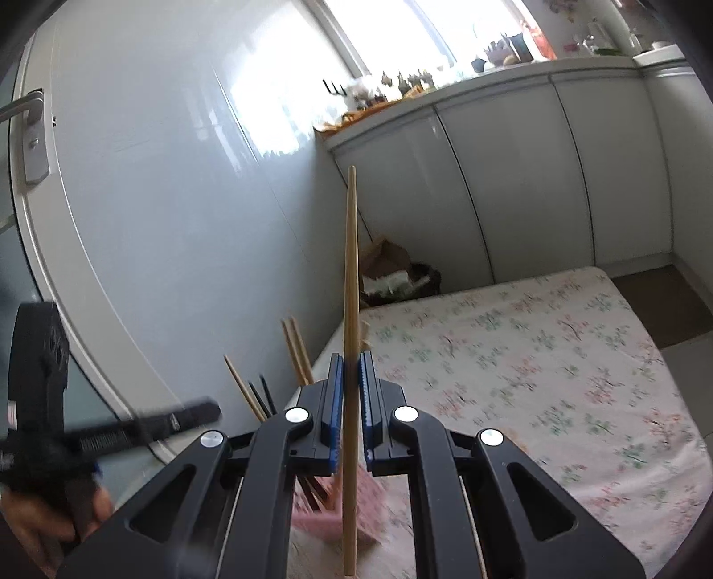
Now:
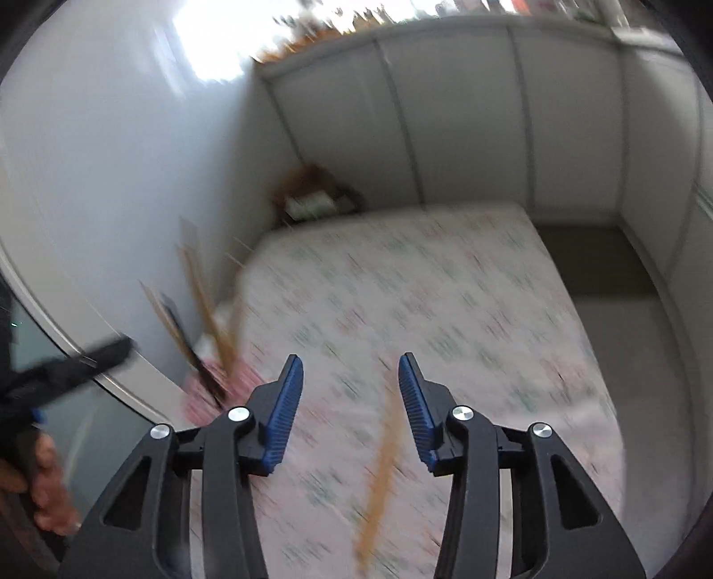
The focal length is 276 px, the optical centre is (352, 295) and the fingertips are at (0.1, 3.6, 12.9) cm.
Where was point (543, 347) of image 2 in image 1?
[644, 403]
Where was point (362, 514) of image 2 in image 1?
out of view
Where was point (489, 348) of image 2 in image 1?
[596, 415]
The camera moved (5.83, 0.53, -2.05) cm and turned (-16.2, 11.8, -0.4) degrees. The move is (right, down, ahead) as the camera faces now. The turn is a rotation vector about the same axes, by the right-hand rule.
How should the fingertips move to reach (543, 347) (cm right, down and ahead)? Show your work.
Same point in image 1: (644, 403)
Lens distortion: too large to triangulate
Estimated depth ≈ 25.8 cm
Right of the camera ≈ 22.2 cm
Down from the camera ≈ 6.0 cm
Offset = (right, down, depth) - fingertips = (22.2, 6.0, 25.8) - (0.1, 3.6, 12.9) = (22.1, 2.4, 12.9) cm
If I closed now, would that point be between the fingertips? no
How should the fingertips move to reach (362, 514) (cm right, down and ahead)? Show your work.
Same point in image 1: out of view, so can't triangulate
Estimated depth ≈ 20.1 cm
Right of the camera ≈ 1.0 cm
Down from the camera ≈ 20.9 cm
Offset = (right, down, depth) - fingertips = (1.0, 20.9, 20.1) - (0.1, 3.6, 12.9) = (0.9, 17.3, 7.2) cm
If I closed now, would that point be between the fingertips? no
